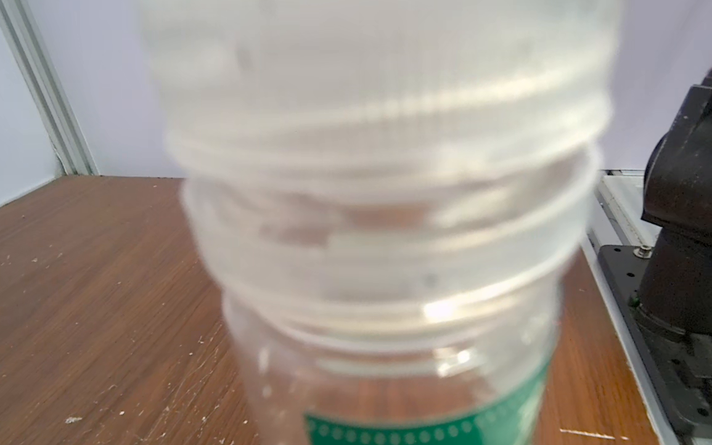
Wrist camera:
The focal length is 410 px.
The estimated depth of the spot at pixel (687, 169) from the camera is nine inches.
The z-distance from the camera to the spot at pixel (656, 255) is eleven inches.
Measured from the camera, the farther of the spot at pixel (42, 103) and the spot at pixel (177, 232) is the spot at pixel (42, 103).
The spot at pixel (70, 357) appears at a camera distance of twelve inches.
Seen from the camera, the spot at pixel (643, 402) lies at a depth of nine inches.
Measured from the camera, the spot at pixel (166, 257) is seventeen inches away.
